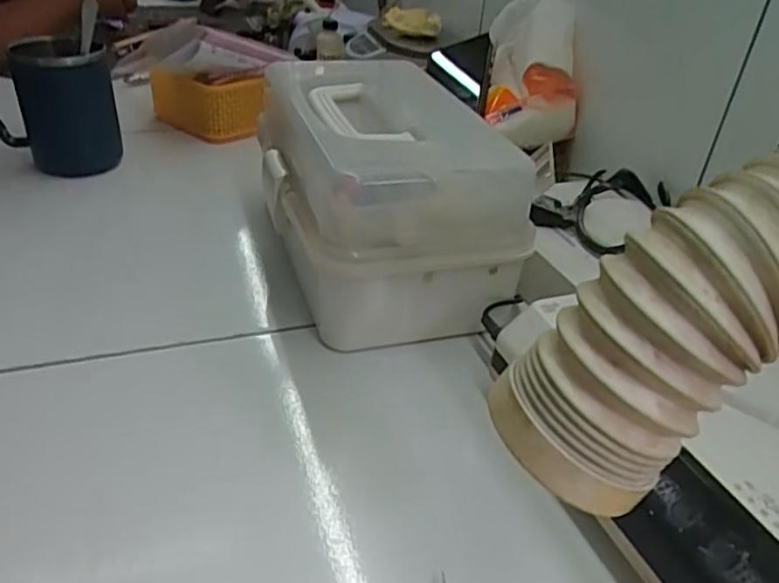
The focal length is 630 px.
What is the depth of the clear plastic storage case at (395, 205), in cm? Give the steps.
Opposite edges: (395, 59), (395, 345)
True span ≈ 21.6 cm
Apparent span = 345 - 59 = 286 px
Distance = focal length * true span / apparent span = 630 * 21.6 / 286 = 47.6 cm
